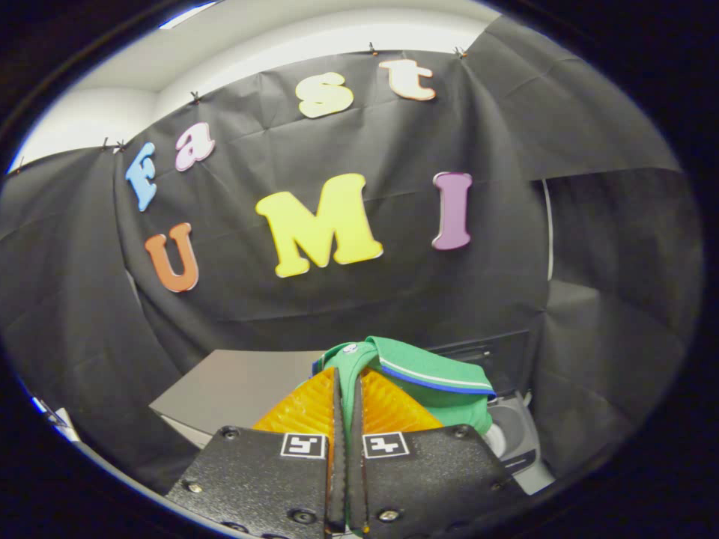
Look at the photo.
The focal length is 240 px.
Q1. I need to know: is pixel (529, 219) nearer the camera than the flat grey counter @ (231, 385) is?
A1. No.

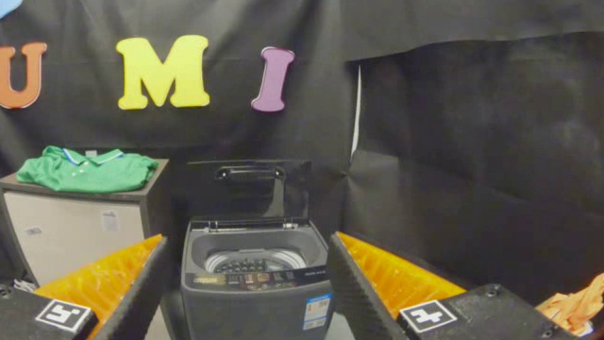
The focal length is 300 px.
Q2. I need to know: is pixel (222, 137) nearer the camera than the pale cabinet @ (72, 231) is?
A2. No.

